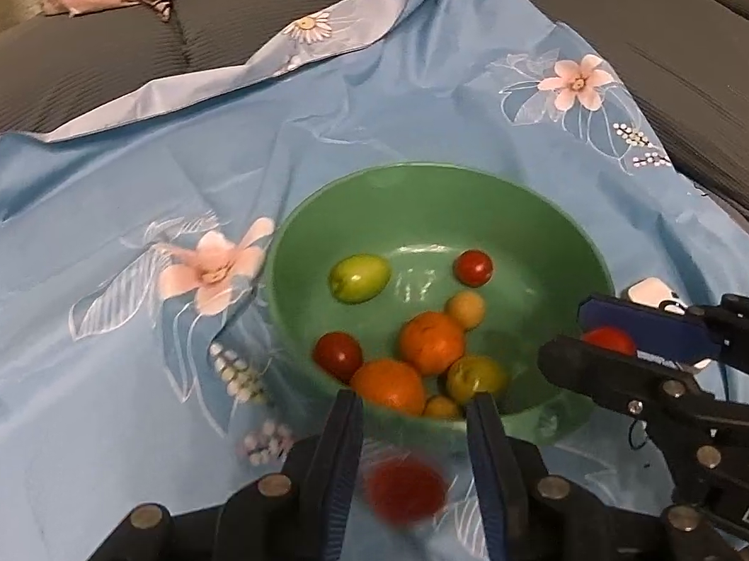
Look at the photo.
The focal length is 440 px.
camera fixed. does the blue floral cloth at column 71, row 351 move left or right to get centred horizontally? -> Right.
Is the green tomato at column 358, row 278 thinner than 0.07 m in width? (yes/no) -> Yes.
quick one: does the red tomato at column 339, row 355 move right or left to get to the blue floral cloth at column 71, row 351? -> Left.
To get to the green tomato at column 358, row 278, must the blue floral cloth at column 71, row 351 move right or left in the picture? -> Right.
